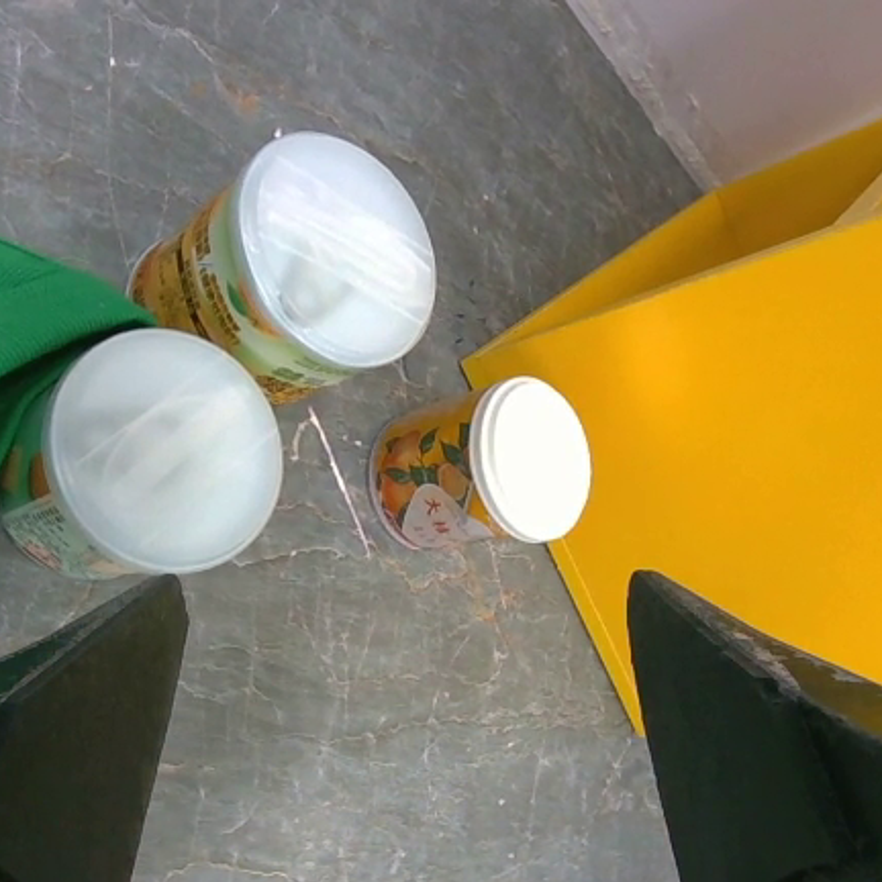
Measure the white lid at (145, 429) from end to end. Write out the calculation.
Actual span ~ 6.7 cm
Edge pixels: (85, 354), (242, 550)
Apparent span = sqrt((242 - 85)**2 + (550 - 354)**2) = 251 px
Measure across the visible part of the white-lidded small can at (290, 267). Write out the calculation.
Actual span ~ 6.8 cm
Edge pixels: (225, 193), (377, 366)
Apparent span = sqrt((377 - 225)**2 + (366 - 193)**2) = 230 px
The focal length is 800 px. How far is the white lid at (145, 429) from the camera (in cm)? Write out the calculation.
Depth = focal length * actual span / apparent span = 800 * 6.7 / 251 = 21.4 cm
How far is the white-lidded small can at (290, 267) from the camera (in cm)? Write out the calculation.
Depth = focal length * actual span / apparent span = 800 * 6.8 / 230 = 23.7 cm
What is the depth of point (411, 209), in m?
0.27
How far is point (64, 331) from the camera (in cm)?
22.3
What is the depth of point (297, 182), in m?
0.24
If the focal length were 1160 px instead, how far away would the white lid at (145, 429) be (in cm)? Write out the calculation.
Depth = focal length * actual span / apparent span = 1160 * 6.7 / 251 = 31.0 cm
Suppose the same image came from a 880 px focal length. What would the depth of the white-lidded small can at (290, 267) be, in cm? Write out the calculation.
Depth = focal length * actual span / apparent span = 880 * 6.8 / 230 = 26.0 cm
